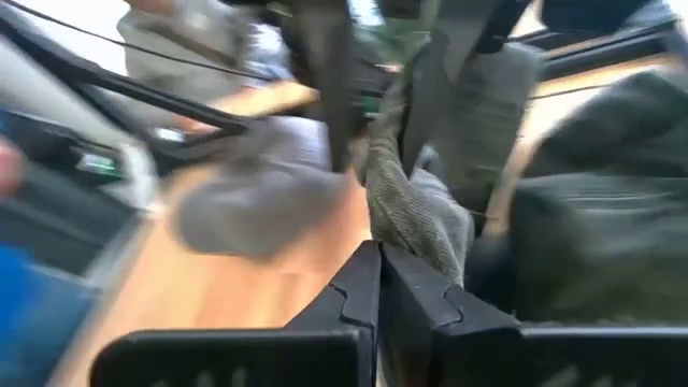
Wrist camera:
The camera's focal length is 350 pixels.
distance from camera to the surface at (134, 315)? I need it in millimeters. 460 mm.
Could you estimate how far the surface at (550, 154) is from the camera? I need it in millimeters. 181 mm.
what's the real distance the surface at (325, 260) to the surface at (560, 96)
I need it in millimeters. 316 mm.
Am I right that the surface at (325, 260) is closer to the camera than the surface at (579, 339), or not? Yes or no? No.
